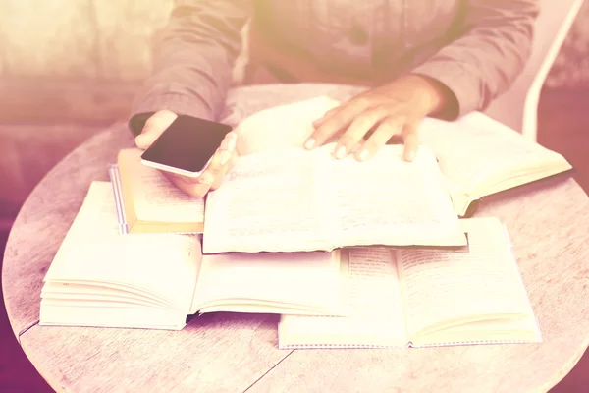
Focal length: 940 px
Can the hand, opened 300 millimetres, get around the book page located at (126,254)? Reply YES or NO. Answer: YES.
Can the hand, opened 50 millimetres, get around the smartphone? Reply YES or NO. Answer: NO.
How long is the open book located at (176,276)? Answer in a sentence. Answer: The true length of the open book located at (176,276), not its pixel size, is 299 millimetres.
